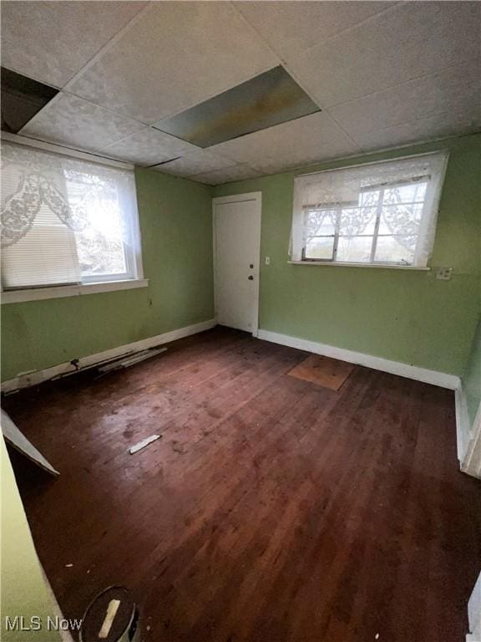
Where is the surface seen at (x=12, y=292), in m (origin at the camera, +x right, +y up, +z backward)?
(-2.11, 0.27, -2.28)

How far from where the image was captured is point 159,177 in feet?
10.7

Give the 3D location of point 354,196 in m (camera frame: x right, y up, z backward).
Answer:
(1.26, 1.38, -2.72)

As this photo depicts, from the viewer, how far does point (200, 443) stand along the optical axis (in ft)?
5.98

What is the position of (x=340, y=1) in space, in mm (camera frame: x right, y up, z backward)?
(396, 1268, -977)

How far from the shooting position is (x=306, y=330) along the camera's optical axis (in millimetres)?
3459

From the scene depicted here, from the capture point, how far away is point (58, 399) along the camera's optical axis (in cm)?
233

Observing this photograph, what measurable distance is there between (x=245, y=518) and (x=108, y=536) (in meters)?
0.69

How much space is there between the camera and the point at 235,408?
2.22 meters

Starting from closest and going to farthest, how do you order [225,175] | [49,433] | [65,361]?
1. [49,433]
2. [65,361]
3. [225,175]

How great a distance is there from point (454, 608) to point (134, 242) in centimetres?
375

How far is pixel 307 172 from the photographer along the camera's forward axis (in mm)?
3031

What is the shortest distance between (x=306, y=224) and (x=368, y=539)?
9.91 ft

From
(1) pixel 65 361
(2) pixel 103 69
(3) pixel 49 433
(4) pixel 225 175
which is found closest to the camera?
(2) pixel 103 69

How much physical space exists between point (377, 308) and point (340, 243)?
877 millimetres

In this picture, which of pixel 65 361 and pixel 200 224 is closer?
pixel 65 361

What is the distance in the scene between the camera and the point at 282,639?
2.99 ft

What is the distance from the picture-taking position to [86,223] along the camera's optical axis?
2.64 meters

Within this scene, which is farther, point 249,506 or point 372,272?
point 372,272

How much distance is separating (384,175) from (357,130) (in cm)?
66

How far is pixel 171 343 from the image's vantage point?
3719 mm

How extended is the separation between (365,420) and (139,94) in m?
2.92

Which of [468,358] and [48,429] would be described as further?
[468,358]
